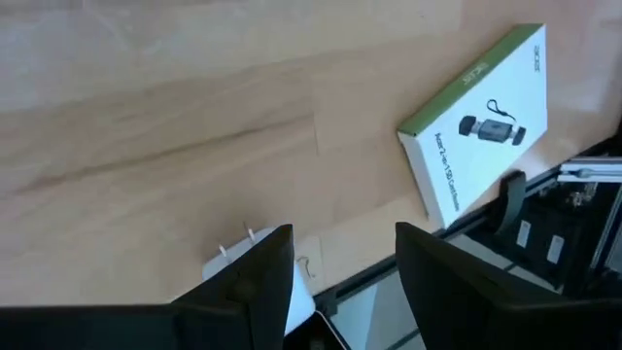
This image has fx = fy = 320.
Query: You're looking through the wrist camera. How would you move to aim straight at the small white plug-like block at column 302, row 299 in cm?
Result: left 2 centimeters, down 5 centimeters
